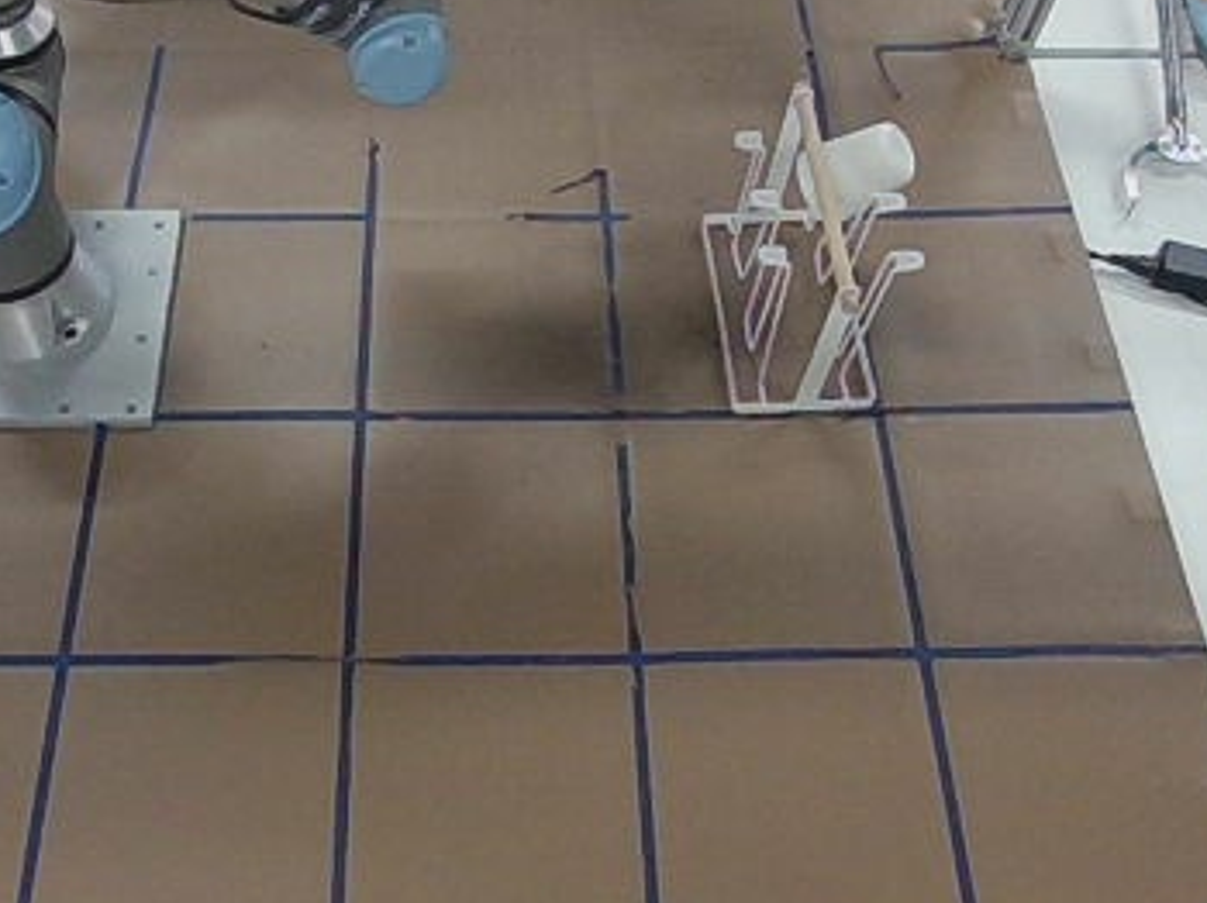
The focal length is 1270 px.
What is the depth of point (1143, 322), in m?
1.313
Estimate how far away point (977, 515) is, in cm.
112.0
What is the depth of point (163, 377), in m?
1.195
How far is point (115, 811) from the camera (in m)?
1.003
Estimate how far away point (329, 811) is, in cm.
100.1
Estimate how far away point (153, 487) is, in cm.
114.6
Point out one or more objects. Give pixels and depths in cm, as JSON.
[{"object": "metal reacher grabber tool", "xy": [1177, 143], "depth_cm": 141.8}]
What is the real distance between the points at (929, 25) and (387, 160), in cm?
63.1
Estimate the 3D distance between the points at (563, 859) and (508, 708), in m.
0.129
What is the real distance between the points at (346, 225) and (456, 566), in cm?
40.3
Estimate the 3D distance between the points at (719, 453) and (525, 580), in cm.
21.8
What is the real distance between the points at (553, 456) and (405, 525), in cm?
15.0
